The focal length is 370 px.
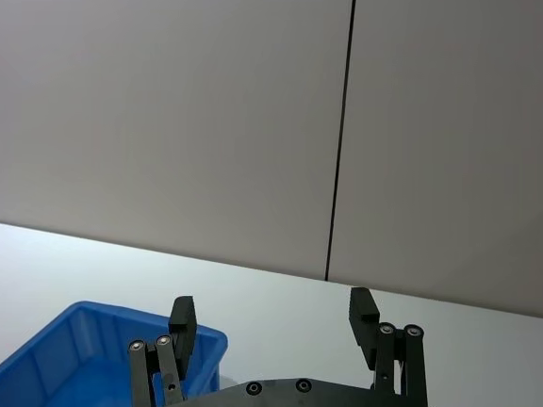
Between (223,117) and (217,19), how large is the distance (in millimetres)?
124

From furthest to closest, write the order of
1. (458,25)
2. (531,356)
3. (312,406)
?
(531,356) → (458,25) → (312,406)

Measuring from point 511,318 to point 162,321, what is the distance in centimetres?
44.9

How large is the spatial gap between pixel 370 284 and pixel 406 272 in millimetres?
55

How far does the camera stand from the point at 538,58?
39.6 cm

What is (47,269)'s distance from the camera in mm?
562

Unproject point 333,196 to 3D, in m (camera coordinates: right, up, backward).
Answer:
(0.086, 0.010, -0.523)

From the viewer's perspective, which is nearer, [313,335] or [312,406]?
[312,406]

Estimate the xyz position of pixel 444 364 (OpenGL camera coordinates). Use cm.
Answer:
(19.9, -18.5, -42.6)

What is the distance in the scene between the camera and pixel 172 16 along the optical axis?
0.488 meters

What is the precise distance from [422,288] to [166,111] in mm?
452

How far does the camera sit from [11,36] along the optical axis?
551 mm

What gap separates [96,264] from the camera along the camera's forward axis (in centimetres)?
58.0

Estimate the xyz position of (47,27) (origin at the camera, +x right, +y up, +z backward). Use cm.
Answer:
(-32.7, 25.7, -53.2)

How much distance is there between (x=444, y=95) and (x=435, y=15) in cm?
8.7

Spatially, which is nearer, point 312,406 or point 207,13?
point 312,406

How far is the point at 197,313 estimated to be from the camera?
19.33 inches

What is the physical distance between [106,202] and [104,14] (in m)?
0.289

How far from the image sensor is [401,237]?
0.517 metres

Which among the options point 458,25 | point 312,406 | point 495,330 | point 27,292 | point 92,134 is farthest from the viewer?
point 92,134

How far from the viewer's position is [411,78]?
1.441 feet

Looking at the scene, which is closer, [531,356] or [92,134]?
[531,356]

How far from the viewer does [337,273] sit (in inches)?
22.32
